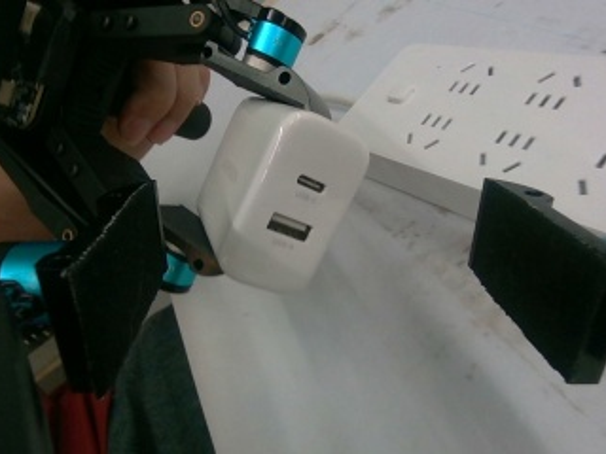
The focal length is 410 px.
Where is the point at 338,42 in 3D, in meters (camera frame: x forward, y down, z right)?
(0.373, -0.167, 0.031)

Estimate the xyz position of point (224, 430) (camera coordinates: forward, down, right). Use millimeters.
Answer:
(208, 104, -40)

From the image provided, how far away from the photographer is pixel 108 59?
14.9 cm

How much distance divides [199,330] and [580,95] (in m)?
0.234

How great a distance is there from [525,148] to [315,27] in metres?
0.292

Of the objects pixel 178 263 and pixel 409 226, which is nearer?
pixel 178 263

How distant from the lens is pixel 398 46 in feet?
1.066

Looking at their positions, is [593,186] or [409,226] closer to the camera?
[593,186]

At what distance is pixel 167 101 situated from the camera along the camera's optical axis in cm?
18.5

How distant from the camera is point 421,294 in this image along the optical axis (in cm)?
20.1

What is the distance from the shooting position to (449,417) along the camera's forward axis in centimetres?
16.6

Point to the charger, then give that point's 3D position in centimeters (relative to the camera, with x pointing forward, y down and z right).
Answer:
(281, 193), at (10.5, -0.8, -0.6)

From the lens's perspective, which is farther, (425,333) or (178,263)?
(425,333)

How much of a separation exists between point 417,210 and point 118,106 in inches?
6.28

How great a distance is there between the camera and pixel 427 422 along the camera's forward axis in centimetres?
16.9

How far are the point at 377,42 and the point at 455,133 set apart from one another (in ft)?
0.562

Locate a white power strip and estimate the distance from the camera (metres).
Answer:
(538,104), 0.194 metres

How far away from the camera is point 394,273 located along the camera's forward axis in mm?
214

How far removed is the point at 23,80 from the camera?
14.4cm
